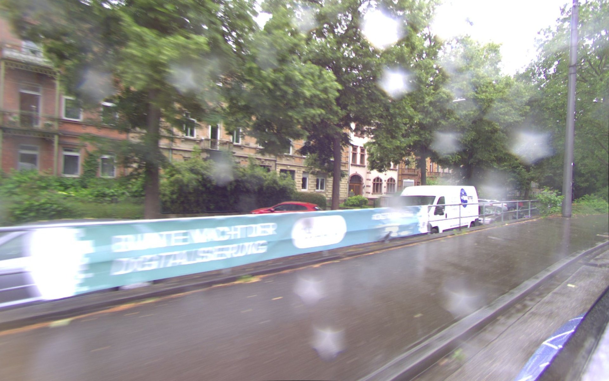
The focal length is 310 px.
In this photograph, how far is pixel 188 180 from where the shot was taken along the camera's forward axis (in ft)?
60.2

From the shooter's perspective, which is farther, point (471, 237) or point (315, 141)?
point (315, 141)

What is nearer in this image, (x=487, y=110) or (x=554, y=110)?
(x=487, y=110)

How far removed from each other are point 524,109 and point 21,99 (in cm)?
3729

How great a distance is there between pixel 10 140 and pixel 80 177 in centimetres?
394

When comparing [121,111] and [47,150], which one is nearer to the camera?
[121,111]

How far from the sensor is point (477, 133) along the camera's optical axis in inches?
971

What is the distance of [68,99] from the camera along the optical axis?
39.2ft

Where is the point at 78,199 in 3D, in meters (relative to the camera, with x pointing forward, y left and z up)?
(15.22, 10.72, -0.60)

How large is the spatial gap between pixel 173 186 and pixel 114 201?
3069 mm

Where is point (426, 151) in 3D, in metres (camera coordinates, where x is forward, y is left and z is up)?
(26.26, -10.49, 2.83)

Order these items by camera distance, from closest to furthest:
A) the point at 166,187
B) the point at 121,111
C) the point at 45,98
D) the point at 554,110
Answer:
the point at 121,111, the point at 166,187, the point at 45,98, the point at 554,110

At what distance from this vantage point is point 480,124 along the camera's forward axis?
24.8 meters

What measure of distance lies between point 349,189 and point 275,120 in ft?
98.2

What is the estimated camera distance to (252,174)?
22122mm

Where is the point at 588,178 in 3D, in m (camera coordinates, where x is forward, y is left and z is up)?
(70.47, -64.54, 1.76)

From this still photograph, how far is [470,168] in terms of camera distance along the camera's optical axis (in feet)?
106

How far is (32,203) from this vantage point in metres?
14.0

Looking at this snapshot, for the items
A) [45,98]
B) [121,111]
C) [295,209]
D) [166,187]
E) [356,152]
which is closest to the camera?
[121,111]

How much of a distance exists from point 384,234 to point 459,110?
1921cm

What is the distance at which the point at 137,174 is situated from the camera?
11.2 metres

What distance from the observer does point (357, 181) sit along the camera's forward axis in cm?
4118

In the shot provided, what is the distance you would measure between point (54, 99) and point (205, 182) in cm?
1102
